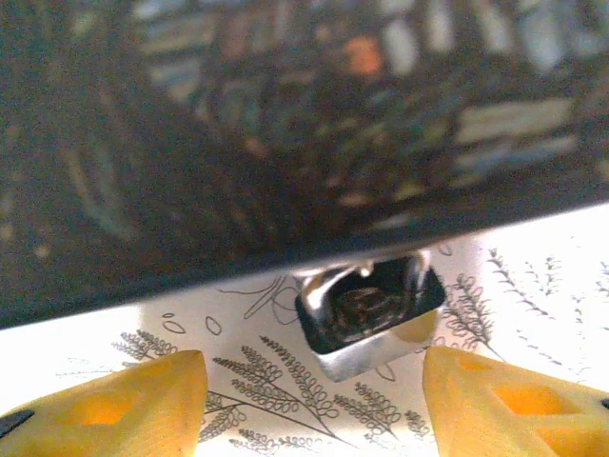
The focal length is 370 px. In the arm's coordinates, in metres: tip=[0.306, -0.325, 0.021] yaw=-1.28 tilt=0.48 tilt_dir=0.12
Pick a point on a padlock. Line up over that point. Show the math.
Padlock: at (365, 313)
Going straight down, the gripper lands at: (312, 357)
Gap right in the picture ≈ 0.010 m
Gap up in the picture ≈ 0.016 m
Picture right, in the arm's axes = (cos(yaw), sin(yaw)) = (cos(-1.28), sin(-1.28)) = (0.287, -0.958)
Picture up, in the arm's axes = (-sin(yaw), cos(yaw)) = (0.958, 0.287)
Move = gap right · picture right + gap up · picture up = 0.010 · (0.287, -0.958) + 0.016 · (0.958, 0.287) = (0.018, -0.005) m
Goal = tip + move = (0.306, -0.325) + (0.018, -0.005) = (0.324, -0.330) m
Distance to move = √(0.018² + (-0.005)²) = 0.019 m
Lined up to begin with (within 0.02 m)? 0.019 < 0.02, so yes
